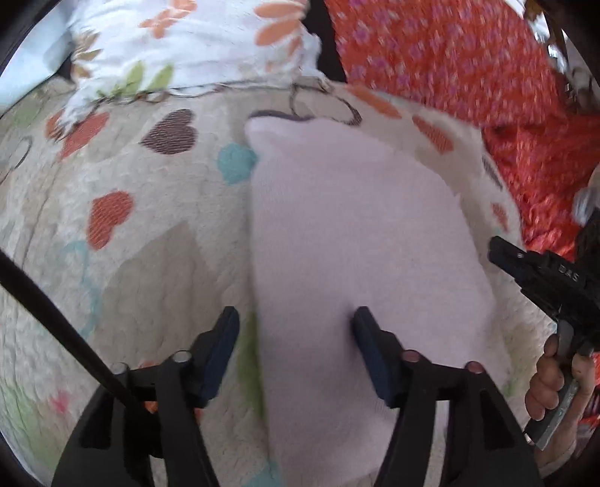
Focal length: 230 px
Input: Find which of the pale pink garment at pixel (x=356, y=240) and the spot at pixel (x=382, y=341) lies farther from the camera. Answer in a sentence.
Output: That would be the pale pink garment at pixel (x=356, y=240).
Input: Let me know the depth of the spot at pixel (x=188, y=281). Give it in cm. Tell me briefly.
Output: About 15.4 cm from the camera.
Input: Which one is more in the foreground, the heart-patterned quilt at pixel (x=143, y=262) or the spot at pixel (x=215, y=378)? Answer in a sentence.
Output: I'd say the spot at pixel (x=215, y=378).
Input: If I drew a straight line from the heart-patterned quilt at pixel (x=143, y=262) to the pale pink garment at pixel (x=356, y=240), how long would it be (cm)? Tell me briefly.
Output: approx 16.3 cm
